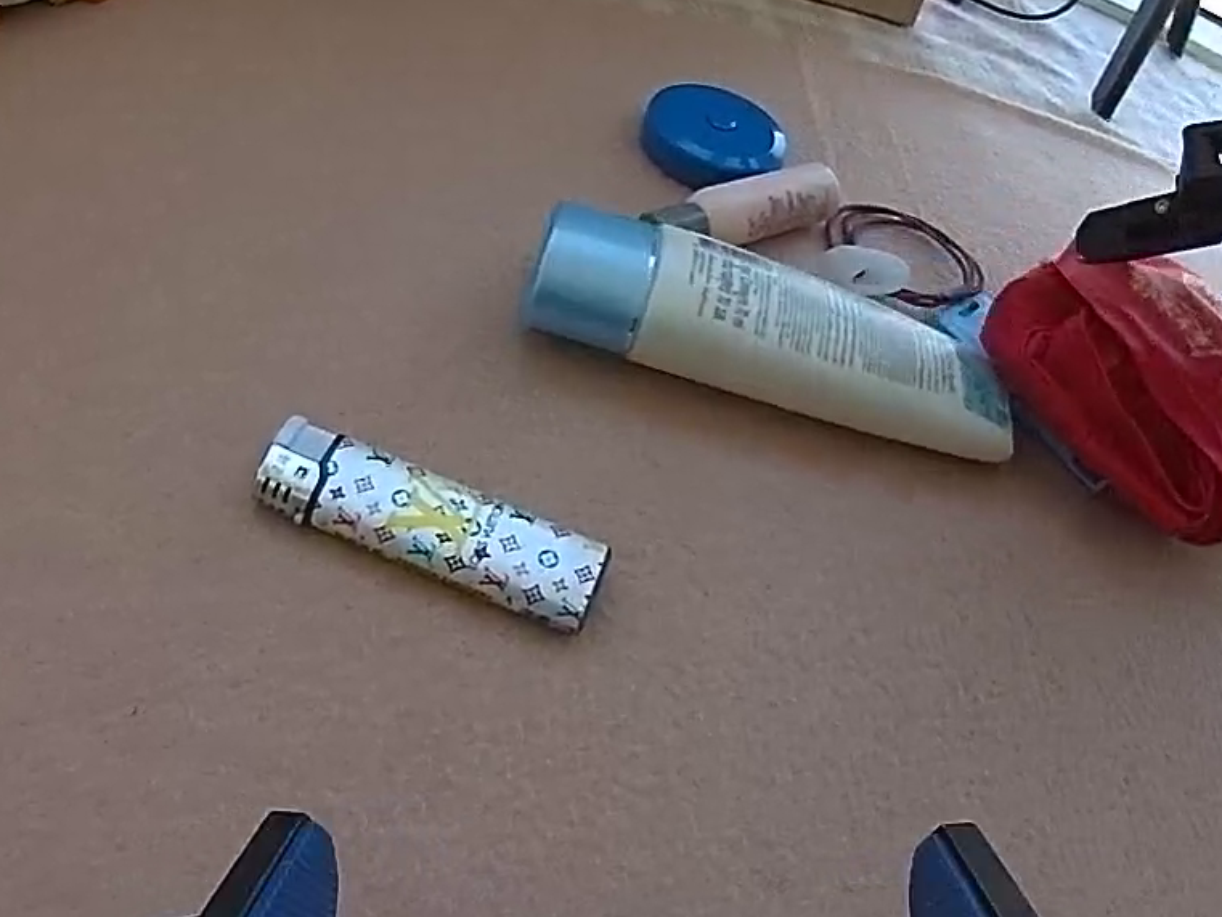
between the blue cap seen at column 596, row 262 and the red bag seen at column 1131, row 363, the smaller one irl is the blue cap.
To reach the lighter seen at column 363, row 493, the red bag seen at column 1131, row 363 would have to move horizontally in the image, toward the left.
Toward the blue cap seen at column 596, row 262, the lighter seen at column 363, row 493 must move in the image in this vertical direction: up.
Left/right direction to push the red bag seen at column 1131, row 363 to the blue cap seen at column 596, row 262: left.
